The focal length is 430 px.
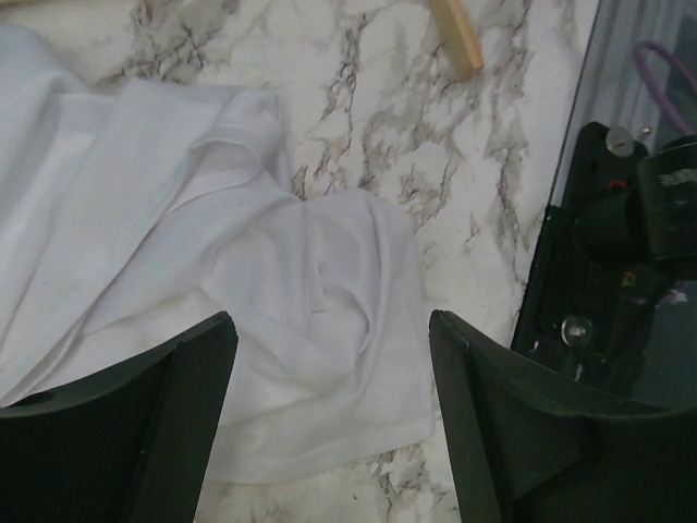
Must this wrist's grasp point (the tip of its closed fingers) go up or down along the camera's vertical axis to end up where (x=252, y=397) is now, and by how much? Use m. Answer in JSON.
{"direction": "down", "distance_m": 0.065}

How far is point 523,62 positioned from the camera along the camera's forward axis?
38.2 centimetres

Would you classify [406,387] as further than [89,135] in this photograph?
Yes

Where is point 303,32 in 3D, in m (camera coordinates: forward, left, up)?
(0.337, 0.039, 0.187)

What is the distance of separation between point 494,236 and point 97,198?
0.292 m

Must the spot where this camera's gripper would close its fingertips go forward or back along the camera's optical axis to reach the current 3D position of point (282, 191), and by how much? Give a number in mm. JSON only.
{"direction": "forward", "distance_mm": 108}

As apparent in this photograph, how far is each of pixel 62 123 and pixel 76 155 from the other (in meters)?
0.019

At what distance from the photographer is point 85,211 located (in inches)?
9.83

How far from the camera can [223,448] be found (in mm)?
293

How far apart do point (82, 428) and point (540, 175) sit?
388 mm

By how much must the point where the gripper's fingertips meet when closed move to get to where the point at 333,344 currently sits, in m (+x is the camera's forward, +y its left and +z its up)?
(0.134, 0.005, -0.033)

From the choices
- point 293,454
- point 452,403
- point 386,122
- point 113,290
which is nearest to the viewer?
point 452,403

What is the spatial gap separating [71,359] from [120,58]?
211 mm

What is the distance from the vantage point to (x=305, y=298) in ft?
0.872

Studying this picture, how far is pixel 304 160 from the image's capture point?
1.074ft

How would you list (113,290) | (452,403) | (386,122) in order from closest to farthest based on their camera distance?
(452,403) < (113,290) < (386,122)

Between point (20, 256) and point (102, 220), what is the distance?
0.171ft

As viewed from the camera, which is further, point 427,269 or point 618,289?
point 618,289

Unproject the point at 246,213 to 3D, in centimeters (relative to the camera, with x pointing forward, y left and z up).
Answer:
(25.0, 6.2, 3.2)

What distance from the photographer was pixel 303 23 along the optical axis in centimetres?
33.8

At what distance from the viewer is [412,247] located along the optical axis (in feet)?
1.094

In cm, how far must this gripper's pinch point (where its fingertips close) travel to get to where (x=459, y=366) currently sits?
5.2

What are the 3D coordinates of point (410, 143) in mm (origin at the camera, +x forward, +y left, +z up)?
(349, -47, 101)

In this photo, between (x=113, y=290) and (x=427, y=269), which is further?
(x=427, y=269)

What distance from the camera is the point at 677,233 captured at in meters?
0.255

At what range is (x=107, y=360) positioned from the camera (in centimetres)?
27.0

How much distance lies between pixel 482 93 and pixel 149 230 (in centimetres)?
29.2
